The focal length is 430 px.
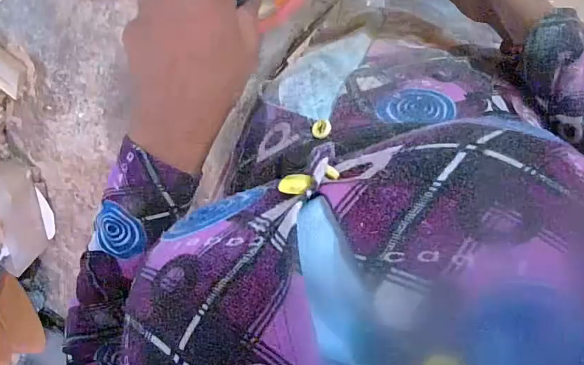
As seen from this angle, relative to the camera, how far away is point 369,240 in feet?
0.473

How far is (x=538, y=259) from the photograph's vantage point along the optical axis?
0.124m

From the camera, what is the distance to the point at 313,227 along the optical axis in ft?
0.522

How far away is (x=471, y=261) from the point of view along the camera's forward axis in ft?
0.428

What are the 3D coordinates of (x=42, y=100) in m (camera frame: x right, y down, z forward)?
(-0.324, -0.104, 0.481)

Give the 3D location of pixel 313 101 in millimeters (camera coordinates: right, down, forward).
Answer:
(13, -52, 278)

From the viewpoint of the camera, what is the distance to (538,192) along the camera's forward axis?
13.5 cm

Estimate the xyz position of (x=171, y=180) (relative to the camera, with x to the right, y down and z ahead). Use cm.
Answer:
(-7.1, -0.2, 24.9)

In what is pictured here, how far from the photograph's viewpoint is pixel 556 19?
8.96 inches

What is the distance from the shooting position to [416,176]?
15.6cm

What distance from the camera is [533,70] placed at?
0.827ft

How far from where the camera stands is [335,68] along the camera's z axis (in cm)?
29.3

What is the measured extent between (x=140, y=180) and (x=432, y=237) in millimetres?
178
